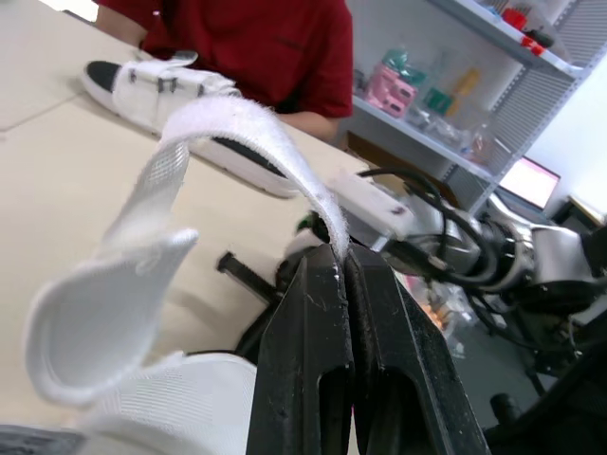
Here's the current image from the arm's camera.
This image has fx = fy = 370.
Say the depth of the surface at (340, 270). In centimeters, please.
7.8cm
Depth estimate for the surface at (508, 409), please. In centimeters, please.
58.7cm
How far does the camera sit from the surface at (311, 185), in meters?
0.086m
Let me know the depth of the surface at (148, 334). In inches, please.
5.6in
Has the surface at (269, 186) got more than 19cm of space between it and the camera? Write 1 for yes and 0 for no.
1
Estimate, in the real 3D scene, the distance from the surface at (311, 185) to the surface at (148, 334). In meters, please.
0.097m
